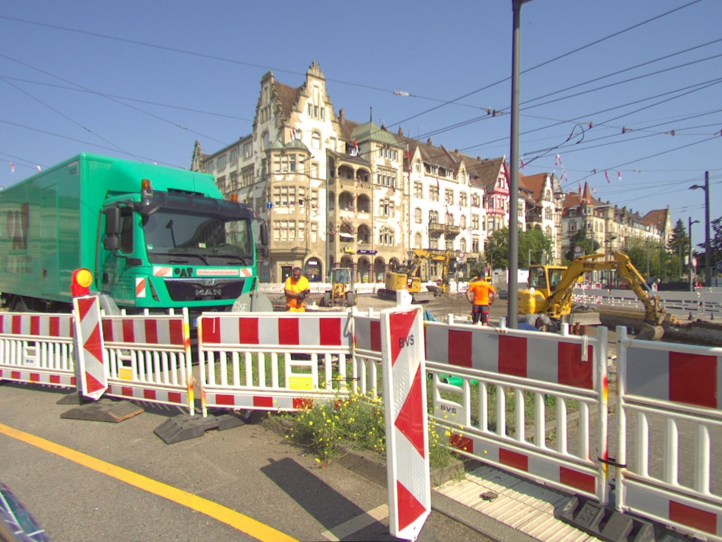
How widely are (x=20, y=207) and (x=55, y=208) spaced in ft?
9.07

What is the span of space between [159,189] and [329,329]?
724 cm

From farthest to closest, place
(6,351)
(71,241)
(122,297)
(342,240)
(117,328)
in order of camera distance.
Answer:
(342,240)
(6,351)
(71,241)
(122,297)
(117,328)

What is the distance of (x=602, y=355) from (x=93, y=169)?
1247 cm

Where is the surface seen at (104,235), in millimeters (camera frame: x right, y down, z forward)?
(-4218, -571, 7332)

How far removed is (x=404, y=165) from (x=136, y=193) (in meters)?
5.22

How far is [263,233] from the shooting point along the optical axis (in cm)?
846

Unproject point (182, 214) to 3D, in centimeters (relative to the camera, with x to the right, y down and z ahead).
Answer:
(-339, -105, 853)

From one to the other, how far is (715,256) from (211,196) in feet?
123

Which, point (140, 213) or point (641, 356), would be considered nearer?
point (140, 213)

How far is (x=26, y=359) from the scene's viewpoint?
28.4 ft

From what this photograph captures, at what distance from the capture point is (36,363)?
821 cm

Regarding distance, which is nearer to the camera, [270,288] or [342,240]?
[270,288]

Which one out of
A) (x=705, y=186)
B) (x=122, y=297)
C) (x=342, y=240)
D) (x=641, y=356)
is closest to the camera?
(x=122, y=297)

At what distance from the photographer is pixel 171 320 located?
15.0 feet

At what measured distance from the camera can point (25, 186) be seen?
378 inches

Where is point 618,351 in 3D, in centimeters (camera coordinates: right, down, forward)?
(743, 225, 1310)

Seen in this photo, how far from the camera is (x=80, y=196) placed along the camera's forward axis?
751 cm

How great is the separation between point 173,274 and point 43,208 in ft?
13.6

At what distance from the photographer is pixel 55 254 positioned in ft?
27.6

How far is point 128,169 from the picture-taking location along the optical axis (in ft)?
24.7

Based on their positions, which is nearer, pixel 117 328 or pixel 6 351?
pixel 117 328

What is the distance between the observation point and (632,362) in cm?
1105
